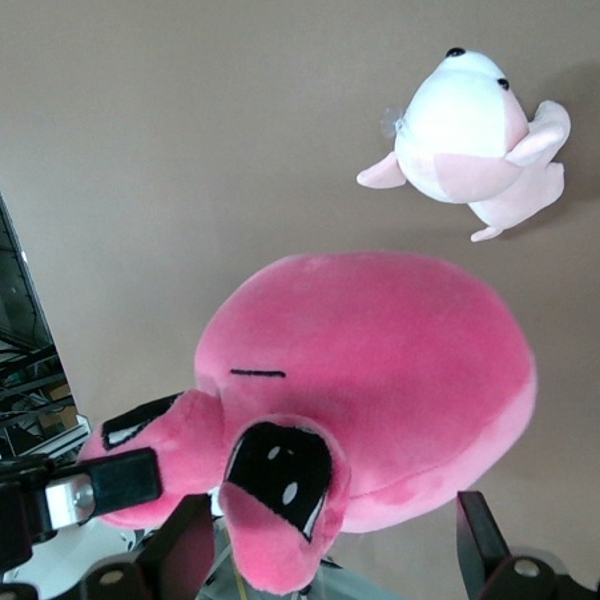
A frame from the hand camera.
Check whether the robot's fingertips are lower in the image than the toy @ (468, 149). yes
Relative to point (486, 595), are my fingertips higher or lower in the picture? higher
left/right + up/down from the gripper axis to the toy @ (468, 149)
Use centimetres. 8.7 centimetres right, 15.9 centimetres up
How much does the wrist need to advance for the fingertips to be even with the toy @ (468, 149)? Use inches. ~9.1 inches
